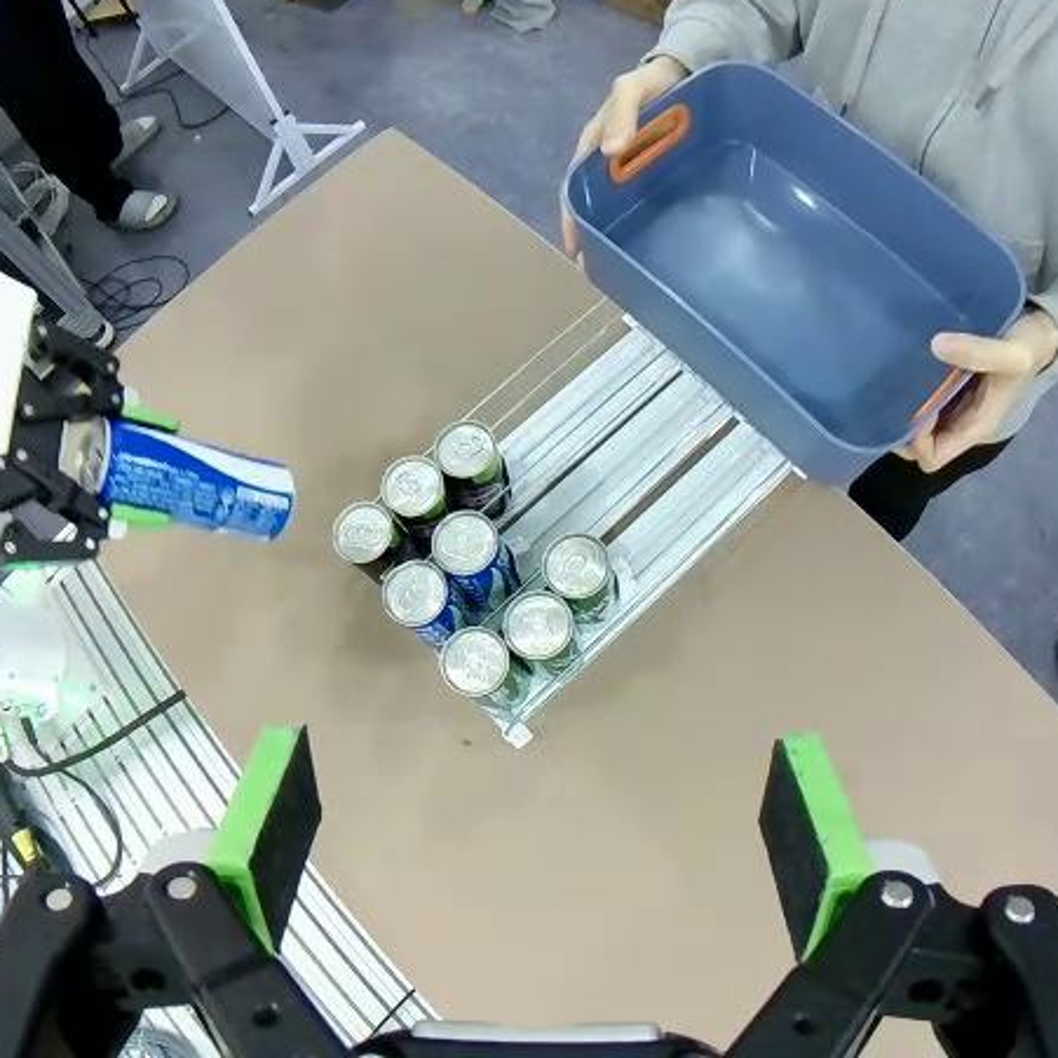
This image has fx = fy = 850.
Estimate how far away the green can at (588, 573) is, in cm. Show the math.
True span ≈ 4.7 cm
Edge pixels: (561, 597), (608, 556)
Apparent span = √((608 - 561)² + (597 - 556)²) = 62 px
Distance = focal length × true span / apparent span = 850 × 4.7 / 62 = 64.4 cm
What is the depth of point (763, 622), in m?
0.73
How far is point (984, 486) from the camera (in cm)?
164.8
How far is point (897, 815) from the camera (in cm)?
66.0
